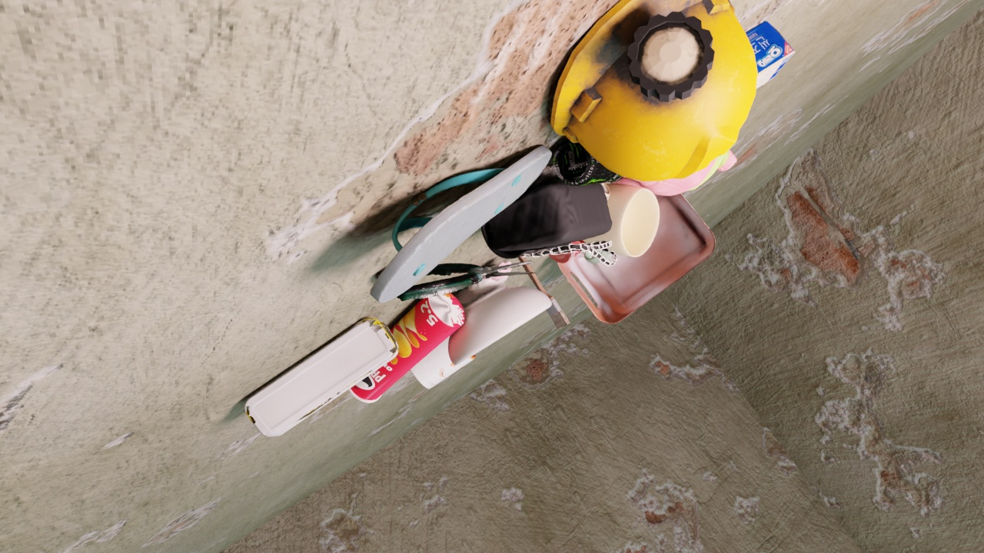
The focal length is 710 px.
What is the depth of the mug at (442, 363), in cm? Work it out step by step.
Edges: (430, 388), (471, 355)
Physical size ≈ 9.7 cm
Size in the image = sqrt((471 - 430)^2 + (388 - 355)^2) = 53 px
Distance = focal length * physical size / size in the image = 710 * 9.7 / 53 = 129.9 cm
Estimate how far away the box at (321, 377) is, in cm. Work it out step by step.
Edges: (253, 423), (390, 330)
Physical size ≈ 21.9 cm
Size in the image = sqrt((390 - 253)^2 + (423 - 330)^2) = 166 px
Distance = focal length * physical size / size in the image = 710 * 21.9 / 166 = 93.7 cm
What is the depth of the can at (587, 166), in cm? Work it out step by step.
Edges: (559, 138), (614, 181)
Physical size ≈ 8.2 cm
Size in the image = sqrt((614 - 559)^2 + (181 - 138)^2) = 70 px
Distance = focal length * physical size / size in the image = 710 * 8.2 / 70 = 83.2 cm
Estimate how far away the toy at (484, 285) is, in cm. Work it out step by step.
Edges: (463, 306), (510, 261)
Physical size ≈ 10.1 cm
Size in the image = sqrt((510 - 463)^2 + (306 - 261)^2) = 65 px
Distance = focal length * physical size / size in the image = 710 * 10.1 / 65 = 110.3 cm
